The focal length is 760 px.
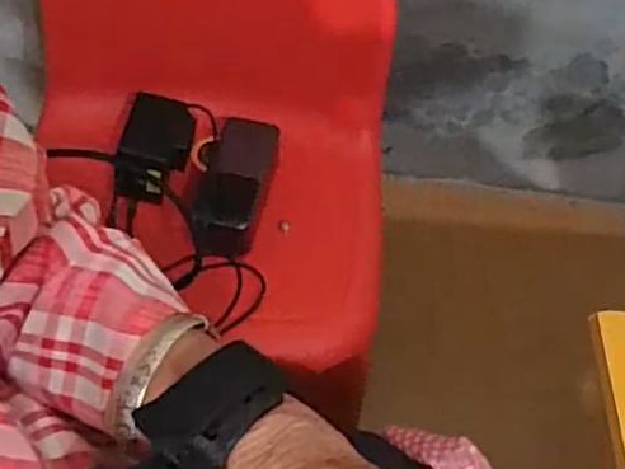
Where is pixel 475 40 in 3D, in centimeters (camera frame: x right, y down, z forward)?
(20.2, -24.0, 90.9)

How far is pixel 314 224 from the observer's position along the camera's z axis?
29.58 inches

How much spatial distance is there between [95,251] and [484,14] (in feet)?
2.234

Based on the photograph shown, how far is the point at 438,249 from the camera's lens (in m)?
1.146

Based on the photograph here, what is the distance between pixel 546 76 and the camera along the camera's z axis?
37.55 inches

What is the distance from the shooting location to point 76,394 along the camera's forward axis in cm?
30.8

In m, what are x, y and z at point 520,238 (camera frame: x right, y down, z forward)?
(0.322, 0.005, 1.147)

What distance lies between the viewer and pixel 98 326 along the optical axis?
0.985 ft

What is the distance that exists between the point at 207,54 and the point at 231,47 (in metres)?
0.025

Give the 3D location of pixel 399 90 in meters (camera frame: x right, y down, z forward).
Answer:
(0.118, -0.193, 1.001)

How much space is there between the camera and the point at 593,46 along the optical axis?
900 millimetres

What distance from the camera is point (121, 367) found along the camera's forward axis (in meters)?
0.294

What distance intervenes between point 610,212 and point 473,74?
0.373 m

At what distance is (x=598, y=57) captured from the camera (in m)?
0.916

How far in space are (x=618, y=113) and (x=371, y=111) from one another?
44.0 cm

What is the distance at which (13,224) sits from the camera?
0.293 m

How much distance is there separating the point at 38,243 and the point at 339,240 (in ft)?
1.509

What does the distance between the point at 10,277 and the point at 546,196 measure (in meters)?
0.984
